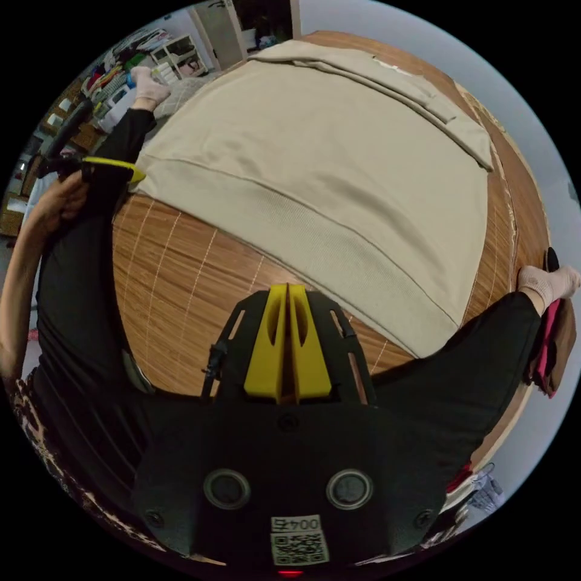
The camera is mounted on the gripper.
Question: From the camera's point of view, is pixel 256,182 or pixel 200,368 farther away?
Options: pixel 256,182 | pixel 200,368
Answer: pixel 200,368

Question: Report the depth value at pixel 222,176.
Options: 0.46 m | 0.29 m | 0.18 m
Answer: 0.18 m

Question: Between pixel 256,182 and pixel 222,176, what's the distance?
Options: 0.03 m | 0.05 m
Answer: 0.05 m

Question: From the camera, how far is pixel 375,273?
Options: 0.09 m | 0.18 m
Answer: 0.18 m

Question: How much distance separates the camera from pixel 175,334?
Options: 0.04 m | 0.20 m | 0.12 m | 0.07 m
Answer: 0.20 m

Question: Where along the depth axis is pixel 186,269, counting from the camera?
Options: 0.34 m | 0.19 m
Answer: 0.19 m

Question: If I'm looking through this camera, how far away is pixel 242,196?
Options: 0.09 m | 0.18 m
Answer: 0.18 m

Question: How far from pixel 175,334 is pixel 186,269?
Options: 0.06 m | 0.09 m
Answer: 0.09 m

